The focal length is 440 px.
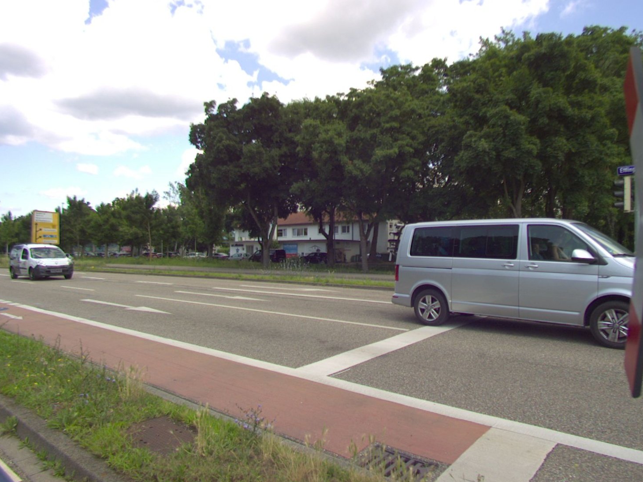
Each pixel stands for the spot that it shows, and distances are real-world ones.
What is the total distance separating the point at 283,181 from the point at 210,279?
14063mm

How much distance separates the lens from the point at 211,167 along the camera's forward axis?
32387 mm

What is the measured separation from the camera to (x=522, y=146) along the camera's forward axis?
19.6m

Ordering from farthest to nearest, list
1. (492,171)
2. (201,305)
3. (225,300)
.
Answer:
(492,171), (225,300), (201,305)

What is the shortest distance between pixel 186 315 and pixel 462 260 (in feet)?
19.7

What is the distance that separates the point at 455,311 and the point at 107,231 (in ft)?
184

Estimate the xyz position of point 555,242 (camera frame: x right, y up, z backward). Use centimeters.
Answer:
(437, -3, -809)

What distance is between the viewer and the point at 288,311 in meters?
10.0

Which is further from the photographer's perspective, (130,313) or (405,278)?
(130,313)

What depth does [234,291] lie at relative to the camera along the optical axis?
50.6 ft

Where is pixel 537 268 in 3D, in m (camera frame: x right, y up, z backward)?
(3.42, -0.42, -6.86)

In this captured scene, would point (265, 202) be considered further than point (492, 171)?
Yes

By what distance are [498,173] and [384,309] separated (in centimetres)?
1434

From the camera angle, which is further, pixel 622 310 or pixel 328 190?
pixel 328 190

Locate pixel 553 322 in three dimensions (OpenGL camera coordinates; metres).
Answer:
(3.59, -1.22, -6.68)

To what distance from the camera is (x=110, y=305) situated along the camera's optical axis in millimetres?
11575

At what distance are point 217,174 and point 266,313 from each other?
77.5ft

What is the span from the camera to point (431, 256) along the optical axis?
26.5ft

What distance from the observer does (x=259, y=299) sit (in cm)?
1257

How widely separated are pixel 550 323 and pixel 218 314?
6691 millimetres

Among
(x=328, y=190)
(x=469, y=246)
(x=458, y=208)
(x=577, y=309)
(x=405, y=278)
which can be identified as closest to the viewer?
(x=577, y=309)

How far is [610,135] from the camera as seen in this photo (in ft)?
68.9

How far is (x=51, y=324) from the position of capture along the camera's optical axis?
888 centimetres
